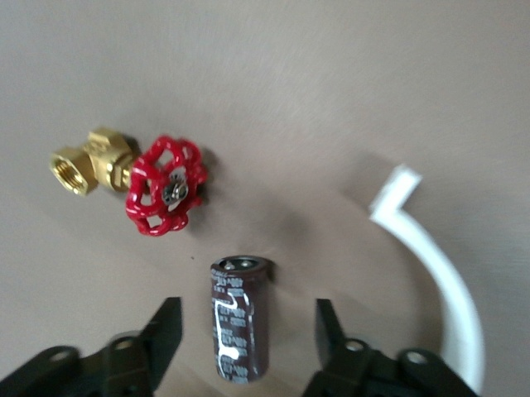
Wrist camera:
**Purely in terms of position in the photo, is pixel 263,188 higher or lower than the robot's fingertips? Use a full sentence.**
In the photo, pixel 263,188 appears higher than the robot's fingertips.

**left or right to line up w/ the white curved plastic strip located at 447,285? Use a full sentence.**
Compared with the jaws, the white curved plastic strip located at 447,285 is off to the right.

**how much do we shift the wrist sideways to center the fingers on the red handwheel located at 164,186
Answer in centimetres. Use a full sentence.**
Relative to the jaws, the side-to-side position of the red handwheel located at 164,186 is 3.7 centimetres to the left.

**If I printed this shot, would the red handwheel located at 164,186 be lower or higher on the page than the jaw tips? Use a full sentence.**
In the shot, the red handwheel located at 164,186 appears higher than the jaw tips.

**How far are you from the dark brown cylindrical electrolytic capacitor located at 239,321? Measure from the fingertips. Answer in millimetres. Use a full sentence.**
Right now, the dark brown cylindrical electrolytic capacitor located at 239,321 is 5 millimetres from the gripper tips.

